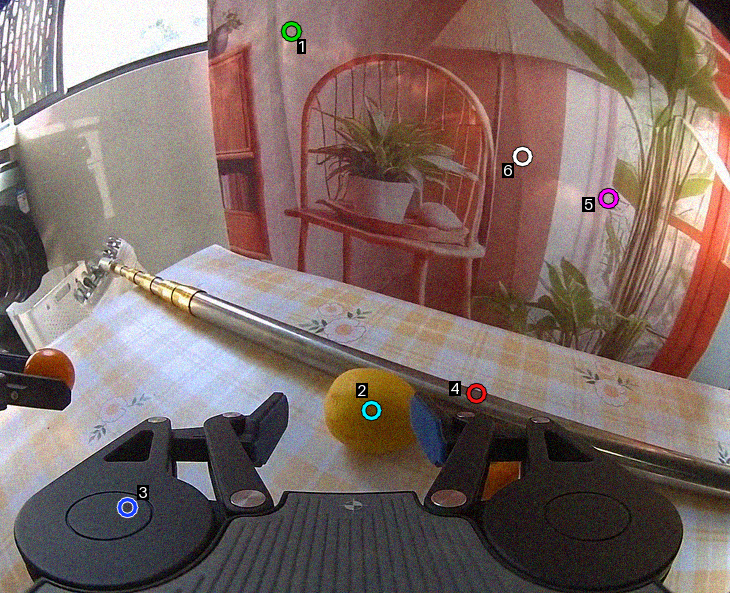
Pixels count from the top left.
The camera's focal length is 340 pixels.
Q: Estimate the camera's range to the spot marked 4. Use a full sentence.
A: The camera depth at the spot marked 4 is 0.219 m.
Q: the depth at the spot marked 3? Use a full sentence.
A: The camera depth at the spot marked 3 is 0.045 m.
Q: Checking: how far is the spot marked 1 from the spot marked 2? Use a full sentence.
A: Going straight from the spot marked 1 to the spot marked 2 covers 0.746 m.
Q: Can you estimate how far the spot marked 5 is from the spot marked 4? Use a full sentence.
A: A straight line from the spot marked 4 to the spot marked 5 would be 0.438 m long.
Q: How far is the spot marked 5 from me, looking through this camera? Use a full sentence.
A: From the viewpoint of this photo, the spot marked 5 is 0.397 m away.
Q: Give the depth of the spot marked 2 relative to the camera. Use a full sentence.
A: Along the camera's viewing axis, the spot marked 2 is 0.193 m out.
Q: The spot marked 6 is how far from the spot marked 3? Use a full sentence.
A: The segment joining the spot marked 3 and the spot marked 6 has a length of 0.598 m.
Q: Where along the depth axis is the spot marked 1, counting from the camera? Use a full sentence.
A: The depth of the spot marked 1 is 0.519 m.
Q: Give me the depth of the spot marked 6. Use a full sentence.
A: Measured from the camera, the spot marked 6 is 0.455 m away.
